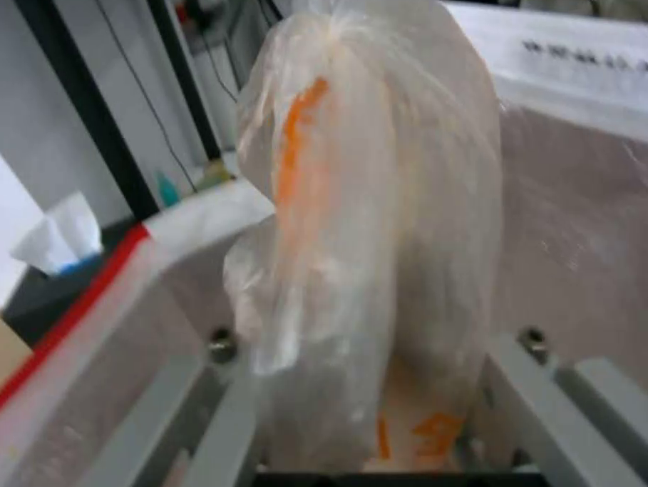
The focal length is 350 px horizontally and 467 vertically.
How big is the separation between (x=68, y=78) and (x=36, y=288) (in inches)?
11.98

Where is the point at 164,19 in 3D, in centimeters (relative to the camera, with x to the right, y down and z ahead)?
(-51.3, -53.9, 111.6)

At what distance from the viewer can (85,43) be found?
848mm

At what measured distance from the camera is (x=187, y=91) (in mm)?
1217

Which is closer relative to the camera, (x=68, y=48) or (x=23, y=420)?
(x=23, y=420)

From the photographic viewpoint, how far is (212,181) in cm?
107.5

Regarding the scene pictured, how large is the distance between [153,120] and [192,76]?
0.252m

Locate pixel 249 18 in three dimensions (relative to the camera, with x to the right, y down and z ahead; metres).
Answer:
(-0.445, -1.004, 2.065)

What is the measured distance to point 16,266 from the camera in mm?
724

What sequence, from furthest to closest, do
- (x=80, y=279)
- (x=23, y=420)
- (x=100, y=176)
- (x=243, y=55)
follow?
(x=243, y=55) → (x=100, y=176) → (x=80, y=279) → (x=23, y=420)

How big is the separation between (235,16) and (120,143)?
1.305m

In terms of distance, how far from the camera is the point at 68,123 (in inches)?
30.39

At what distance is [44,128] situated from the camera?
0.713 meters

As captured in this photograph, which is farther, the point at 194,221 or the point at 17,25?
the point at 17,25

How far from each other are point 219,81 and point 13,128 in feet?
3.258

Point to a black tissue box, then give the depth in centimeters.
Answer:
(51, 275), 61.3 centimeters

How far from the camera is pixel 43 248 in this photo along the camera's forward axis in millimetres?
594

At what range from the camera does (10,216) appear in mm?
673
